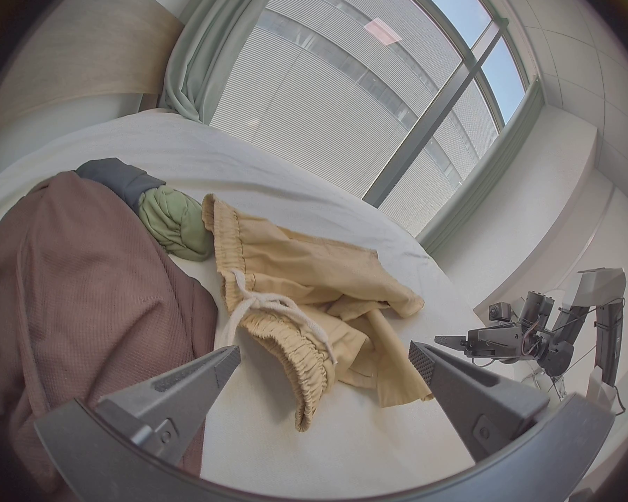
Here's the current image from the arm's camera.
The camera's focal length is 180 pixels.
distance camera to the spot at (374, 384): 20.3 cm.
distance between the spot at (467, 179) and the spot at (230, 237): 208.3 cm.
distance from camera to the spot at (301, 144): 110.4 cm.
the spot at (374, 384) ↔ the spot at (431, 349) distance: 18.6 cm.
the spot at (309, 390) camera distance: 11.6 cm.
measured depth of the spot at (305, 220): 47.2 cm.
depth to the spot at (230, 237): 19.4 cm.
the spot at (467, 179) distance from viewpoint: 135.2 cm.
